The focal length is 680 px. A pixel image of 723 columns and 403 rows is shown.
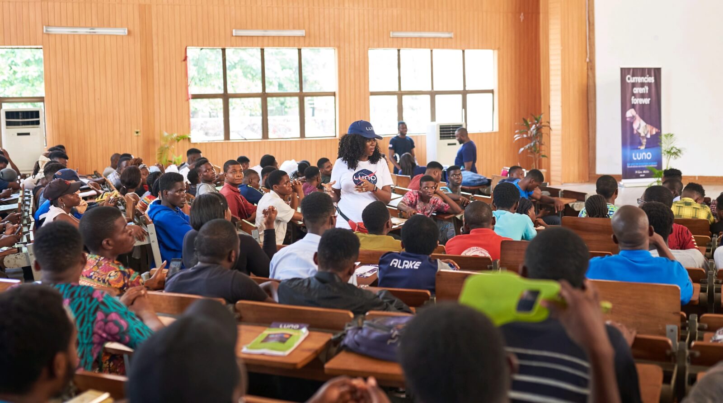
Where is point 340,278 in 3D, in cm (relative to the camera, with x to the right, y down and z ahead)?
(-9, 34, 303)

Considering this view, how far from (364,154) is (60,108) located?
28.4 feet

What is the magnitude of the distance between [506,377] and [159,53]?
12.4 m

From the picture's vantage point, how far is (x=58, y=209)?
5.08 metres

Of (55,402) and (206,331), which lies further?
(55,402)

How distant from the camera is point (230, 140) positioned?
43.7 feet

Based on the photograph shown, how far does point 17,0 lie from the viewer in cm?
1177

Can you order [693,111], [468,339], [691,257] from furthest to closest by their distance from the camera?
[693,111] → [691,257] → [468,339]

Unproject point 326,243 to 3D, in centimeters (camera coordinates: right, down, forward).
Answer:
(-15, 18, 300)

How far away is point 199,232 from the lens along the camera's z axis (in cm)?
323

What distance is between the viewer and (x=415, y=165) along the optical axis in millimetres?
12297

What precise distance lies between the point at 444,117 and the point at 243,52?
459cm

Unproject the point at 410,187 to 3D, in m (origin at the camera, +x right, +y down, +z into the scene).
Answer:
(0.57, -0.16, 7.91)

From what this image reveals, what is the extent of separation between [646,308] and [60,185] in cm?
413

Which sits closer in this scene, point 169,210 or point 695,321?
point 695,321

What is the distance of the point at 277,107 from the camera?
1370 centimetres

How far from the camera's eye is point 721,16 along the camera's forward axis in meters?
12.4

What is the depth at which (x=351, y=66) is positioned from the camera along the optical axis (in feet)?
45.9

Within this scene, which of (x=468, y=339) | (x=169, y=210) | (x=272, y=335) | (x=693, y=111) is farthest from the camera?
(x=693, y=111)

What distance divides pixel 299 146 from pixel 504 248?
9.82 m

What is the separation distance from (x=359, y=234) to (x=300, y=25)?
964cm

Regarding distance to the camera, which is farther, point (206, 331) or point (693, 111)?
point (693, 111)

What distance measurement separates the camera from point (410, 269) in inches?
144
